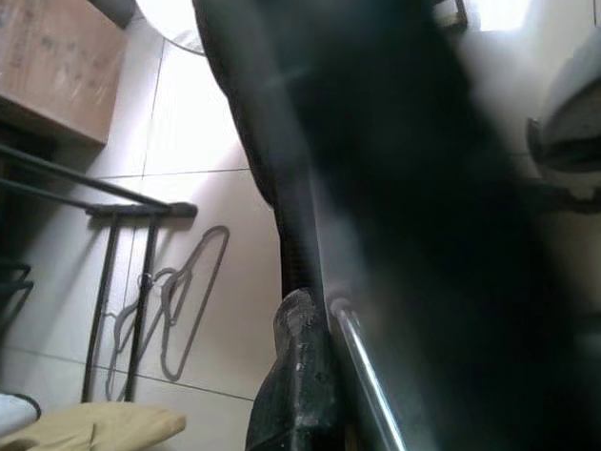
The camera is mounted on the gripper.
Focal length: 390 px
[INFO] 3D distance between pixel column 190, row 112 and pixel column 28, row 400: 75.6 centimeters
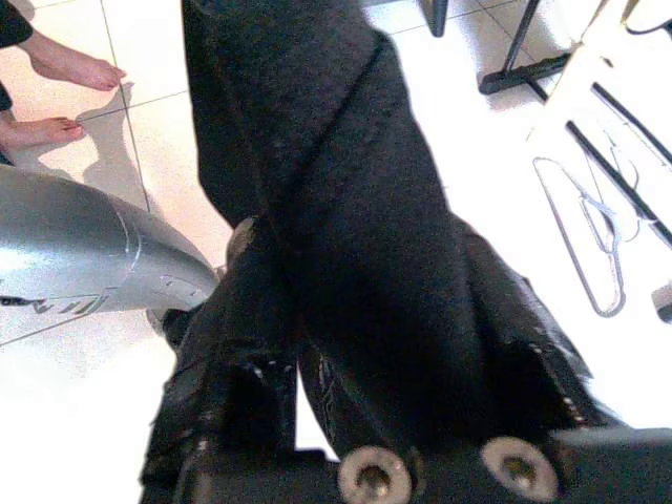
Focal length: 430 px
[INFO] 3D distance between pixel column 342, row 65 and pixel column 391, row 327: 3.9 centimeters
